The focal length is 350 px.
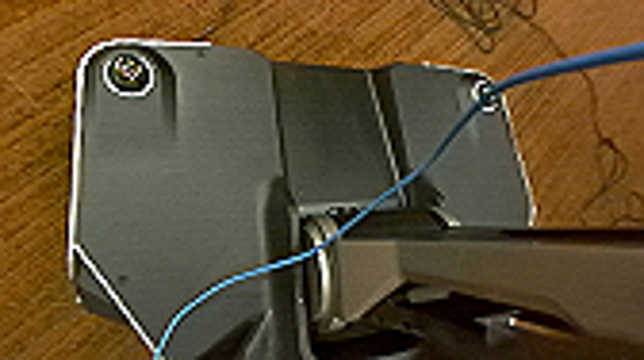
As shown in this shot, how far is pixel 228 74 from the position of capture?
44.7 cm

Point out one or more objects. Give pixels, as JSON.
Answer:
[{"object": "thin blue cable", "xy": [385, 197]}, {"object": "wooden floor", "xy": [40, 193]}]

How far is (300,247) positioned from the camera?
0.38 meters

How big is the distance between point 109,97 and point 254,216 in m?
0.21

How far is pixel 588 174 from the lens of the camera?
3.383ft

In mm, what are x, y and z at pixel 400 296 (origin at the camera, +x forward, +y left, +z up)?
(286, -65, -96)

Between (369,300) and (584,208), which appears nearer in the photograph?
(369,300)

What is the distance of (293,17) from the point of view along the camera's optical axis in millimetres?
805

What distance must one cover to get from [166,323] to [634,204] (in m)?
1.39

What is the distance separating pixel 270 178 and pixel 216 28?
0.50m

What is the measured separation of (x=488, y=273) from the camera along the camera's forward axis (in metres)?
0.20

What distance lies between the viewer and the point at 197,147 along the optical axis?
16.22 inches

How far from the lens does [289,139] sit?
478 millimetres

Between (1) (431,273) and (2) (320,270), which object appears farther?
(2) (320,270)

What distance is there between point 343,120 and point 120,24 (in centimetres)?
51.0

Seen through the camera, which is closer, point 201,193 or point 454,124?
point 201,193

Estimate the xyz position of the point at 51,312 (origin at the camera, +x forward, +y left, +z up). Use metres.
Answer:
(0.577, 0.449, -0.219)

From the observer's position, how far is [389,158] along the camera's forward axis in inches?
21.05
